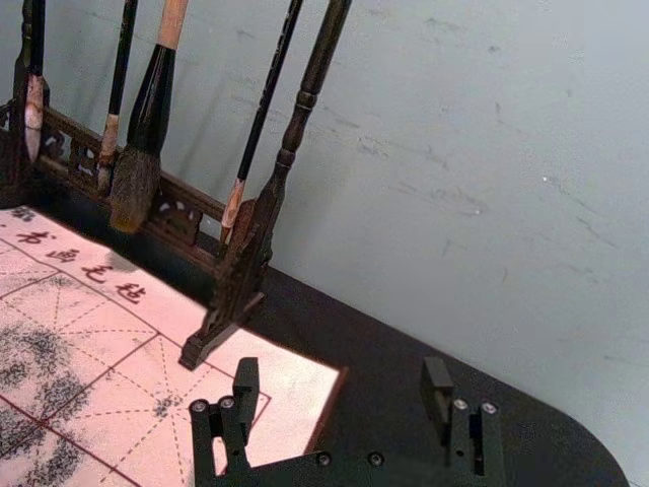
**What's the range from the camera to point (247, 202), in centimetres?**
Seen from the camera, point (247, 202) lies at a depth of 28.7 centimetres.

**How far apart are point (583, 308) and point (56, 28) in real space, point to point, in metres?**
distance from point (583, 308) to point (56, 28) is roughly 0.631 metres

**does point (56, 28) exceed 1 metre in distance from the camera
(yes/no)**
no

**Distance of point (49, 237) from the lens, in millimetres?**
In camera coordinates, point (49, 237) has a depth of 360 millimetres.

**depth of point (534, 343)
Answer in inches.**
The range from the camera to point (534, 343) is 15.6 inches.

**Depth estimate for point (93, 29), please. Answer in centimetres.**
Point (93, 29) is at a depth of 43.5 centimetres.

